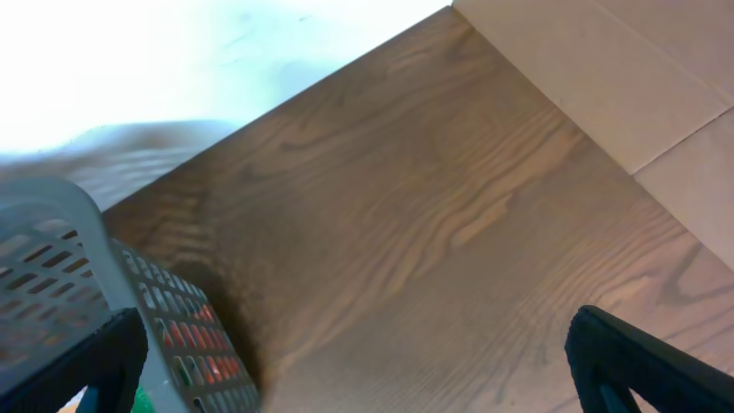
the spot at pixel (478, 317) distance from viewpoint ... 0.49 m
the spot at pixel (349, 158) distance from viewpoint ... 0.58 m
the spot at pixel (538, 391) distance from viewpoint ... 0.45 m
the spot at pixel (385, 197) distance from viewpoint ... 0.55 m
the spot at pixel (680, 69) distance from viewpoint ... 0.42 m
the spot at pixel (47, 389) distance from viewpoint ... 0.06 m
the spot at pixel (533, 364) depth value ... 0.46 m
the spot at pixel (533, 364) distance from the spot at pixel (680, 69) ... 0.39 m
